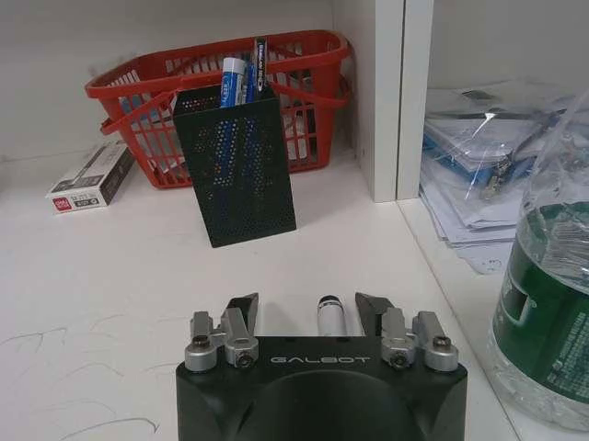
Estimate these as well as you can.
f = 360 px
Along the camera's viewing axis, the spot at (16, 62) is 0.462 metres out.
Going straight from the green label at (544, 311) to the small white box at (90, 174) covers 0.422 metres.
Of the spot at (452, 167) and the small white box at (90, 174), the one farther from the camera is the small white box at (90, 174).
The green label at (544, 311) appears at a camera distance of 0.121 metres.
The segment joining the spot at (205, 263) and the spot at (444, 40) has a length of 0.418 metres.
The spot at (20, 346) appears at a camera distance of 0.235 metres.
